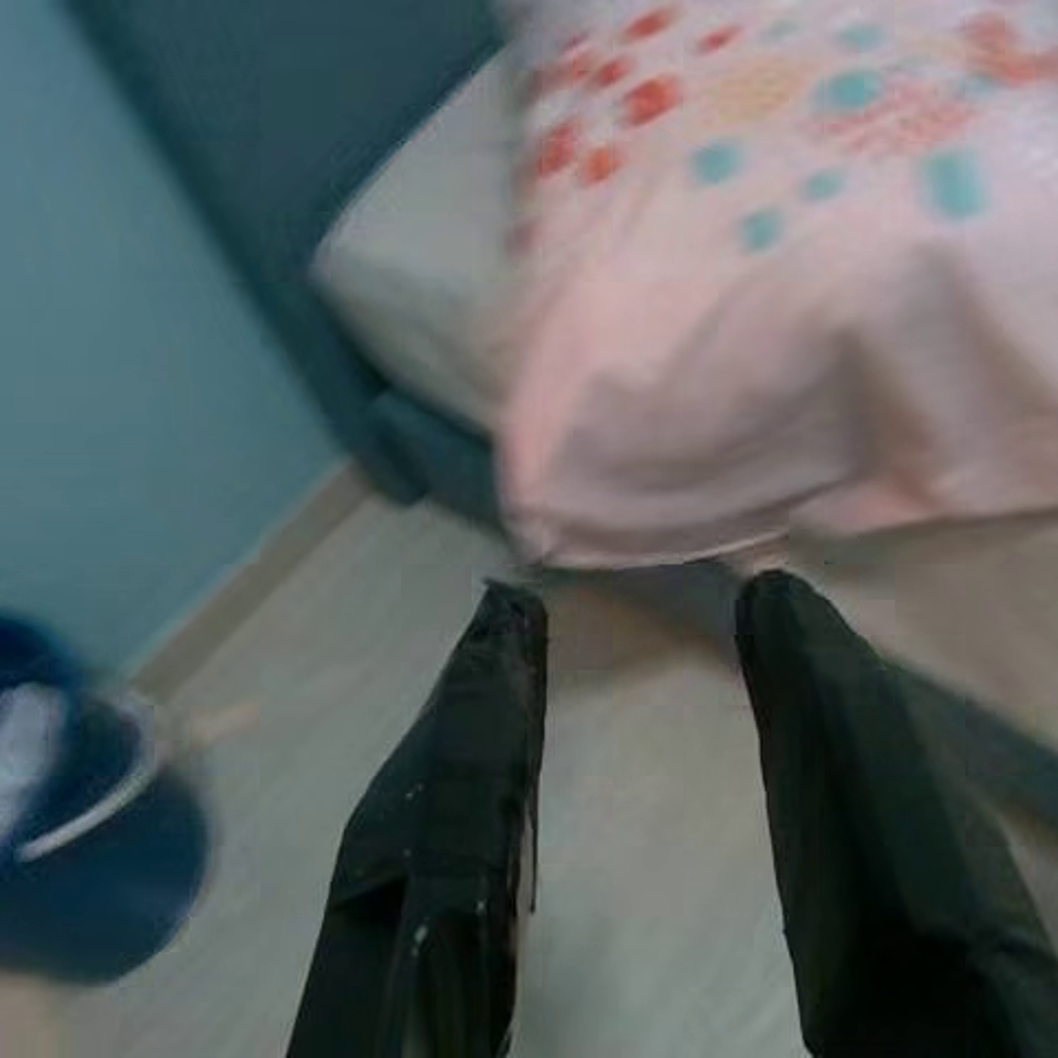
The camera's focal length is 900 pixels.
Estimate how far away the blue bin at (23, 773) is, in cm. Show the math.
Physical span ≈ 30.9 cm
Edges: (23, 622), (23, 970)
Span in pixels = 970 − 622 = 348 px
Depth = focal length × physical span ÷ span in pixels = 900 × 30.9 ÷ 348 = 79.9 cm
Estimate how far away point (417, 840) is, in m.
0.07
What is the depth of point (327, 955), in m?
0.06
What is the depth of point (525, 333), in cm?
50.6
